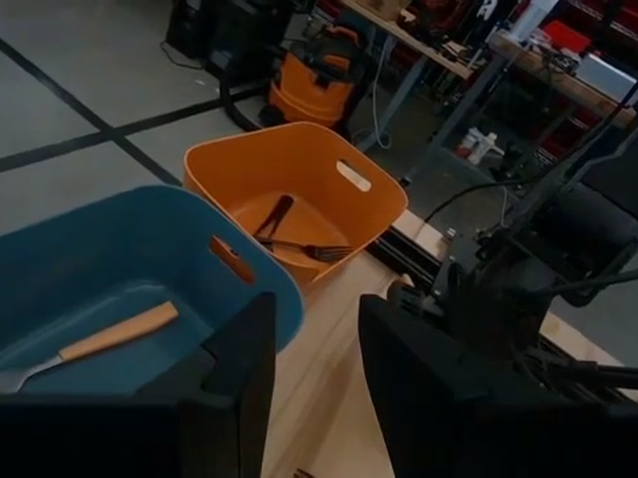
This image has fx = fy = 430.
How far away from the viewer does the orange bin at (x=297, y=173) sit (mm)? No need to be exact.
629 millimeters
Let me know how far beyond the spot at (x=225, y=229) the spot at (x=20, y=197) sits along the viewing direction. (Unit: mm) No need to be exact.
1054 millimeters
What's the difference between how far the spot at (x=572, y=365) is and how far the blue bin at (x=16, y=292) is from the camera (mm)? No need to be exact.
296 millimeters
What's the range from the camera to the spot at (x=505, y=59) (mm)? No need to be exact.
2171 millimeters
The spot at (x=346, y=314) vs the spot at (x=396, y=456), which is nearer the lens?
The spot at (x=396, y=456)
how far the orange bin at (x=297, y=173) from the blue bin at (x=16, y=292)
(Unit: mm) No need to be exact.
402 millimeters
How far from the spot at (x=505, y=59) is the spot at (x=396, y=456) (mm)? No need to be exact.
2449 millimeters
